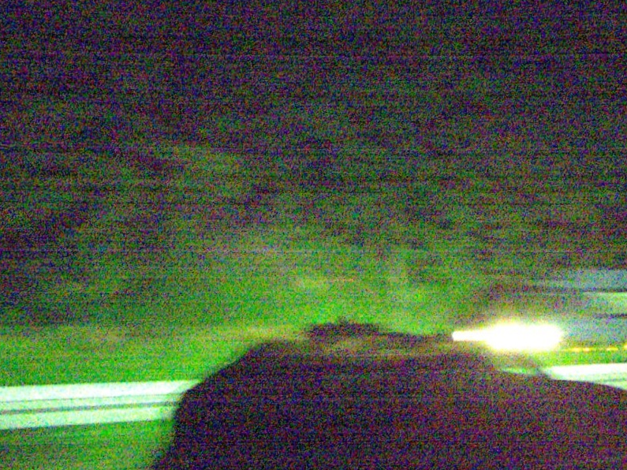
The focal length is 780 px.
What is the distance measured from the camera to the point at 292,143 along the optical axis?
96.5ft

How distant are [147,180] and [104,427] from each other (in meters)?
19.1

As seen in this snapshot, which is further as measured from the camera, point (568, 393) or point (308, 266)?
point (308, 266)

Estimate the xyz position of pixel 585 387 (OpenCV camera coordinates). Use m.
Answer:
(2.98, 1.60, 8.15)

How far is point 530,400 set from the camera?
28.0 feet

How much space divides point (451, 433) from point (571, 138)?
72.1 ft

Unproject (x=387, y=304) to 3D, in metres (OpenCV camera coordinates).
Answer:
(2.95, 2.64, 30.37)

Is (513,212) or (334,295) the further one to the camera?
(334,295)

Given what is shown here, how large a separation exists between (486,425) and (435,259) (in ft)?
88.1

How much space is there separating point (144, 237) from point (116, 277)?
4611mm

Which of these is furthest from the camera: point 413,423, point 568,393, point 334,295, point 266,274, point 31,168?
point 334,295

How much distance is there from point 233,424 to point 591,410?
13.7ft

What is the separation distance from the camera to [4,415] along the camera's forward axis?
5831 mm

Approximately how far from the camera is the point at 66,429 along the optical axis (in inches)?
254

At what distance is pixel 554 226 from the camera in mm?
31645

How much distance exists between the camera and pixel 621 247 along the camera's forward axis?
3288 cm

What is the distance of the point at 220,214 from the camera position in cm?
3075

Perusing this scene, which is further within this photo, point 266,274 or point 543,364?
point 266,274

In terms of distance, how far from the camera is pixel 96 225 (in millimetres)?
24608

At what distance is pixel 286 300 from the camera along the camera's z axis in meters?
27.7

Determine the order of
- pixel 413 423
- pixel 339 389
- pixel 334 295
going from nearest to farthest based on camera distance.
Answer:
pixel 339 389
pixel 413 423
pixel 334 295

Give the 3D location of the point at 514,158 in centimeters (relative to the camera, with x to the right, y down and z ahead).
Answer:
(702, -257, 2668)

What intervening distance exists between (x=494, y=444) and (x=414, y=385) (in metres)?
0.97
